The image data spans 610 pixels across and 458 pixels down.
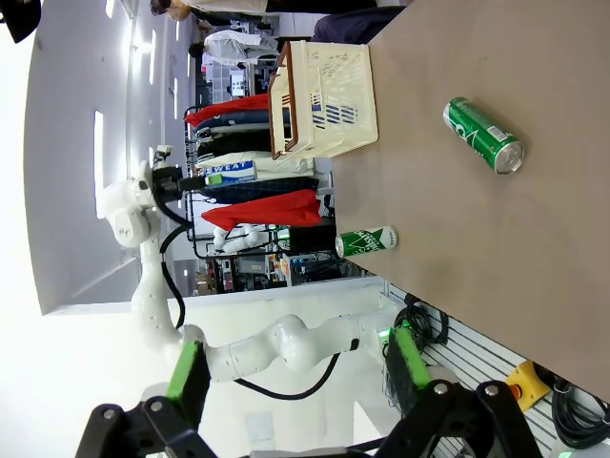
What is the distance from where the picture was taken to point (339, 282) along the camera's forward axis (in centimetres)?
226.1

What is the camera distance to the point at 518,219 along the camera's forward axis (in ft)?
1.290

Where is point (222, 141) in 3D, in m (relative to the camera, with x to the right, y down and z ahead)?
(-0.526, -0.597, 2.081)

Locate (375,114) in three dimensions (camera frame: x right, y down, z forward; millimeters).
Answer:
(166, -291, 777)

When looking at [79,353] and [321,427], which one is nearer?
[79,353]

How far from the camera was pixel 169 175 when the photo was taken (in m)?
0.809

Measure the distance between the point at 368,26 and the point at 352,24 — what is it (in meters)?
0.077

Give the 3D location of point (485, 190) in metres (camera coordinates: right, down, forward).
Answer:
(0.264, -0.067, 0.454)

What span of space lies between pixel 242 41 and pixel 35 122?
3825mm

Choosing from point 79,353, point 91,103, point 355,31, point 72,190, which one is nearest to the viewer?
point 355,31

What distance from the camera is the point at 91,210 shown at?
9.411 ft

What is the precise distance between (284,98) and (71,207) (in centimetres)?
233.6

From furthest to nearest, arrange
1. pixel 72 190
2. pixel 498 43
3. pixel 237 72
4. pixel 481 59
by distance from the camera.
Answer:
pixel 237 72 → pixel 72 190 → pixel 481 59 → pixel 498 43

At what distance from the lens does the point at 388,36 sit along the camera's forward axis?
2.130 ft

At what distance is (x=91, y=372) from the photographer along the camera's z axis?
1820 millimetres

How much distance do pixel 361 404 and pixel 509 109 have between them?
1.157m

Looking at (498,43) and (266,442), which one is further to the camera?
(266,442)

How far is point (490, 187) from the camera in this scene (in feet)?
1.451

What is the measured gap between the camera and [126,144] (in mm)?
3882

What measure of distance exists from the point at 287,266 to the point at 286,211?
4.250ft

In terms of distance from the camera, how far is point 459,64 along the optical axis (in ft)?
1.497

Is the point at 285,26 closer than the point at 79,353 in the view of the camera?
No

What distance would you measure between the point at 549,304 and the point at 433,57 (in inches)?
17.33
